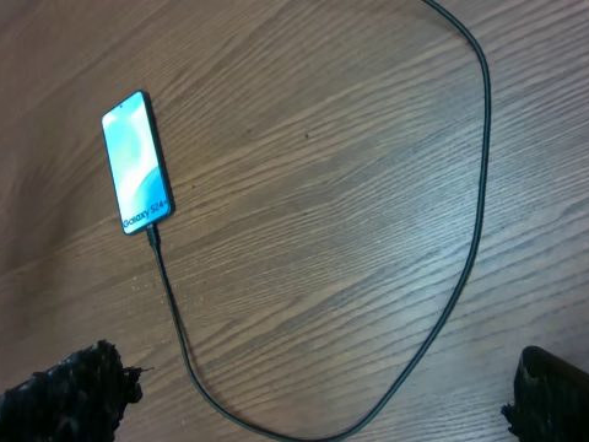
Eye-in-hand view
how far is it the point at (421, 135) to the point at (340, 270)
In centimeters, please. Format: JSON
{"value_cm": 13.4}
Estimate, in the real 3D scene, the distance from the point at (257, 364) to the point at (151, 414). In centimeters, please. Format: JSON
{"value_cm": 14.9}
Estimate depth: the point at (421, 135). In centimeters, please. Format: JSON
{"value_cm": 32.3}
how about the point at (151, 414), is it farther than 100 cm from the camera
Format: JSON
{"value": false}
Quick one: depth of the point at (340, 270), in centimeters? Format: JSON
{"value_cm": 34.8}
